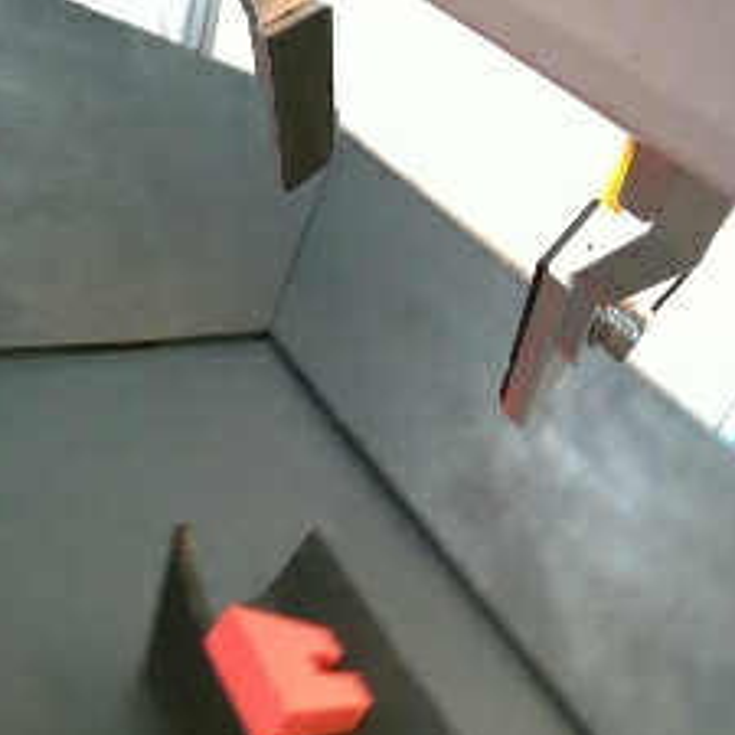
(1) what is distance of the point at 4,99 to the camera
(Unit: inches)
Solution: 14.1in
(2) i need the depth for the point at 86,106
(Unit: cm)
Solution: 40.0cm
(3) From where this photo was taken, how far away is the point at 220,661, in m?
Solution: 0.195m
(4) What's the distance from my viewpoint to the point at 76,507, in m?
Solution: 0.298m
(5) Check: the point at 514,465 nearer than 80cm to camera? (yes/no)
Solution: yes
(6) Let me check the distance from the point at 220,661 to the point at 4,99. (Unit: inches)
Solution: 13.5in
